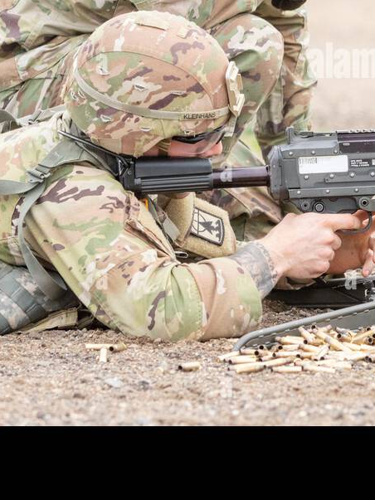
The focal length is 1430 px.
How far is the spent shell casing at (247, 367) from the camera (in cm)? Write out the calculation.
Edges: (231, 369), (264, 364)
Real size ≈ 10.8 cm
Size in the image = √((264 − 231)² + (369 − 364)²) = 33 px
Depth = focal length × real size ÷ size in the image = 1430 × 10.8 ÷ 33 = 468.0 cm
